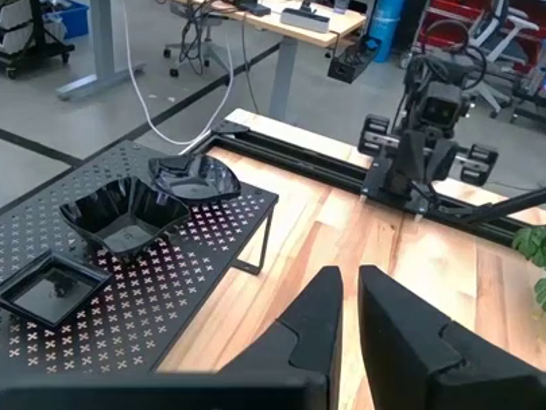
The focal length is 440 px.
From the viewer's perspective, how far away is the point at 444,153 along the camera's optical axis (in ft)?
1.80

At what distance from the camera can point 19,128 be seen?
7.783 ft

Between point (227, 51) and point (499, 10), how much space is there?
7.360 feet

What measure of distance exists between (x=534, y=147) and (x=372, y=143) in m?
3.35

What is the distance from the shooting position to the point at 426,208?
2.564 ft

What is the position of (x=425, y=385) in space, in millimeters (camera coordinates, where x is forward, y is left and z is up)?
(59, -22, -25)

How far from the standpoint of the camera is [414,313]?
0.246 ft

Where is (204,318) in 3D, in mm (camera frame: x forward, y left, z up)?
(540, 83, -139)

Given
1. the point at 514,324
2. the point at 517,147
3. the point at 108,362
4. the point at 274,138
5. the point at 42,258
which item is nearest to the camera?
the point at 108,362

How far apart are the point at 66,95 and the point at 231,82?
102.2cm

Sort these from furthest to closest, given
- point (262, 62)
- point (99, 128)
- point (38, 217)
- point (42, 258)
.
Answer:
point (262, 62)
point (99, 128)
point (38, 217)
point (42, 258)

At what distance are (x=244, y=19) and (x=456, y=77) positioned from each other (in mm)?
1566

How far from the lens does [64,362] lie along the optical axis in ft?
1.06

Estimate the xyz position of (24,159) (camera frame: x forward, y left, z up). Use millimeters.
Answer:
(2170, 1167, 213)

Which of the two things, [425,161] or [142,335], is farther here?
[425,161]

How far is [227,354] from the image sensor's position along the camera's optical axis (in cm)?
50.4

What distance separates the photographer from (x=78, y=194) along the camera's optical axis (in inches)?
18.96

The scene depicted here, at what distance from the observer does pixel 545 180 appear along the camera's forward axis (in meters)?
2.89

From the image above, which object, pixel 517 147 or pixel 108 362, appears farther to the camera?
pixel 517 147

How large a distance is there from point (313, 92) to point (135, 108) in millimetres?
1311

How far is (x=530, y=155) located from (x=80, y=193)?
3.48 metres

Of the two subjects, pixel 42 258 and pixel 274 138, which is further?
pixel 274 138

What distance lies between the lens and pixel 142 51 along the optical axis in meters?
3.43
